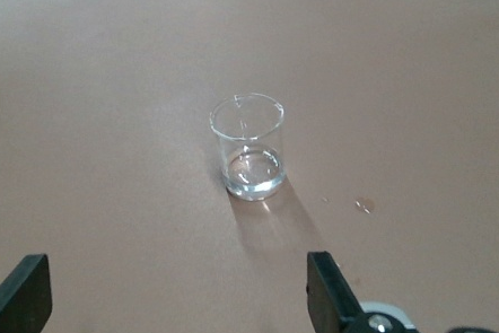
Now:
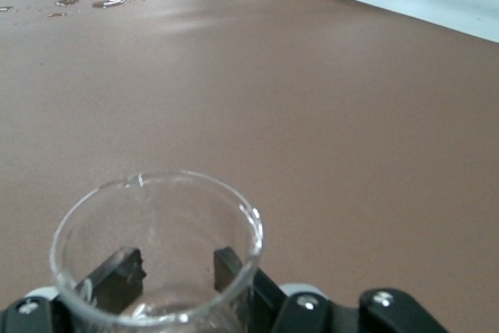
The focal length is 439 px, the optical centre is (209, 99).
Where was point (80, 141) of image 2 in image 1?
[187, 78]
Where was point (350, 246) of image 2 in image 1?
[341, 130]
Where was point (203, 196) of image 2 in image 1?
[265, 109]
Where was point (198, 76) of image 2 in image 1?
[255, 25]
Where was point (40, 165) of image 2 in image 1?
[168, 94]
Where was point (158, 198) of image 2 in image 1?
[245, 110]
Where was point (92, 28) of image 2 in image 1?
out of view
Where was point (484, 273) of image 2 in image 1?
[406, 140]
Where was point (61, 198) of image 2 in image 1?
[186, 112]
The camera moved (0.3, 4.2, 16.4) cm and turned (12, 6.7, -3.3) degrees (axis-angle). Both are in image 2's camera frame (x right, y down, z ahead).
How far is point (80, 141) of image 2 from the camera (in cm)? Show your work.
Match in image 1: (187, 78)
Lens distortion: small
Without the rotation = (187, 78) rotated by (-12, -6.7, 3.3) degrees = (133, 168)
Shift in x = 133 − 80 = 53 px
Pixels from centre = 133 − 209 = -76 px
Depth = (focal length × move right − pixels from centre × move ahead) / shift = (439 × 0.3 − (-76) × 16.4) / 53 = (131.7 − (-1246.4)) / 53 = 1378.1 / 53 = 26.0 cm
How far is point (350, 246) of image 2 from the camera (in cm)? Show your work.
Match in image 1: (341, 130)
Lens distortion: small
Without the rotation = (341, 130) rotated by (-12, -6.7, 3.3) degrees = (286, 229)
Shift in x = 286 − 350 = -64 px
Pixels from centre = 286 − 209 = 77 px
Depth = (focal length × move right − pixels from centre × move ahead) / shift = (439 × 0.3 − 77 × 16.4) / (-64) = (131.7 − 1262.8) / (-64) = -1131.1 / (-64) = 17.7 cm
